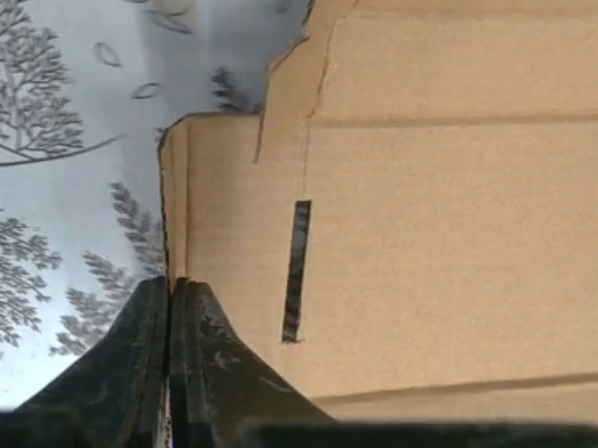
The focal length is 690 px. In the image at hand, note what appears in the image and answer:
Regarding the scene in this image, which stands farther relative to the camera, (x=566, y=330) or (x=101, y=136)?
(x=566, y=330)

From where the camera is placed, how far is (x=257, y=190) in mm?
165

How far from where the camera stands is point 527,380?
207 mm

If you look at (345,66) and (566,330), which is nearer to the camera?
(345,66)

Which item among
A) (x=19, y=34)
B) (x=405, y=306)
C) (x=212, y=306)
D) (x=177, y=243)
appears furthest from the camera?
(x=405, y=306)

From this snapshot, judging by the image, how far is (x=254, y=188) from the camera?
0.165 metres

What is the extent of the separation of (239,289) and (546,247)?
3.17 inches

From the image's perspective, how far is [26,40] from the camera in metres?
0.144

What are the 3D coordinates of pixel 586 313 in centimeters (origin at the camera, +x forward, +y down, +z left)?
(20.2, 2.4, -7.7)

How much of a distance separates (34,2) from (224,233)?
0.069 meters

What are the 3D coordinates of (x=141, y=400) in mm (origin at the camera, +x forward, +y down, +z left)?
(80, 21, 19)

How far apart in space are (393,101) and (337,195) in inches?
1.01

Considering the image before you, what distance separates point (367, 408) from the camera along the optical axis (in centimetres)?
19.8

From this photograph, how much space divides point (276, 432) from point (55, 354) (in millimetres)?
165

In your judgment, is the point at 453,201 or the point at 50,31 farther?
the point at 453,201

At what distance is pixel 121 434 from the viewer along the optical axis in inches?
2.66

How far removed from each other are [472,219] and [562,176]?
0.079 ft

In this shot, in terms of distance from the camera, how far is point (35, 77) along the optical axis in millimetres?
148

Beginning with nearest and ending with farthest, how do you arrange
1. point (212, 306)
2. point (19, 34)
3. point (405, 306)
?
point (212, 306) → point (19, 34) → point (405, 306)

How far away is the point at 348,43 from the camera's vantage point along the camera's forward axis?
0.506 feet

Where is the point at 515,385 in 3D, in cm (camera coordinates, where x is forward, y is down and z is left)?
(20.7, 4.6, -6.0)

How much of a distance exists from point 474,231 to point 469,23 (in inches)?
2.07

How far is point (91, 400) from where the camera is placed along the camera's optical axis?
0.079 metres
